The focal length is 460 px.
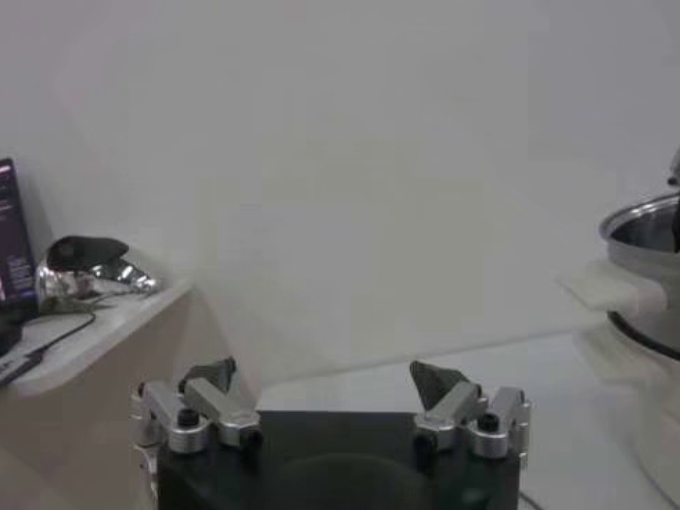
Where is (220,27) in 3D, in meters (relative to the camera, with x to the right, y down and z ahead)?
(-0.174, -0.332, 0.657)

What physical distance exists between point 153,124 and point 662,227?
66.3cm

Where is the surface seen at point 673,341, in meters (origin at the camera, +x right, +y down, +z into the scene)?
(0.223, 0.058, 0.320)

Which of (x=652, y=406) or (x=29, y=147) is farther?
(x=29, y=147)

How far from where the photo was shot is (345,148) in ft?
2.196

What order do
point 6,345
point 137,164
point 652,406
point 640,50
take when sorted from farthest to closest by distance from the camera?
point 137,164, point 640,50, point 6,345, point 652,406

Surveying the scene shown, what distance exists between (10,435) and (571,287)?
97.6 centimetres

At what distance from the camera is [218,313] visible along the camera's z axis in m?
0.735

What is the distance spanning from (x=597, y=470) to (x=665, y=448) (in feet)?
0.272

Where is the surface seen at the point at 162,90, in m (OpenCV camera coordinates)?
(-0.271, -0.250, 0.681)

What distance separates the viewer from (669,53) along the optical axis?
0.625 m

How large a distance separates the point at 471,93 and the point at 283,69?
0.874ft

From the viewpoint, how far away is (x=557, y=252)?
0.670 metres

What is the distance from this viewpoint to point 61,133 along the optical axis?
0.708 m

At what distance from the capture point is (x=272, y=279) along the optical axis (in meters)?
0.715

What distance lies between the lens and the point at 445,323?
0.700 m

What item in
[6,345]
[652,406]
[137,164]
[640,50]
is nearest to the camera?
[652,406]

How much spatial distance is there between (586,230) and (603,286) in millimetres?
353

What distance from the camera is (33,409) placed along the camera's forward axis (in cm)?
80.0

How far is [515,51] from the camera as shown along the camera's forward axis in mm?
630

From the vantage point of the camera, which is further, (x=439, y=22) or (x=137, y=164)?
(x=137, y=164)

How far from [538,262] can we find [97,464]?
0.837m

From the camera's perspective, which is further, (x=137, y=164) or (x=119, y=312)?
(x=137, y=164)
